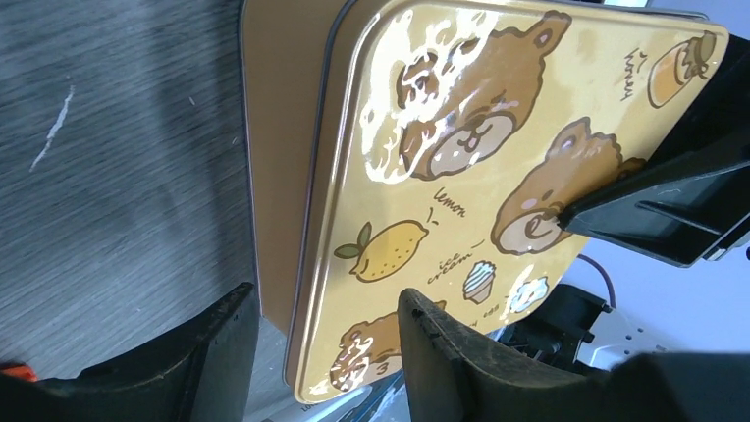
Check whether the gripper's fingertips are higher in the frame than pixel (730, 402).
yes
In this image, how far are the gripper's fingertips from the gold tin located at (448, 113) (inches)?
2.8 inches
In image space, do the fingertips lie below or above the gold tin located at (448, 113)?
below
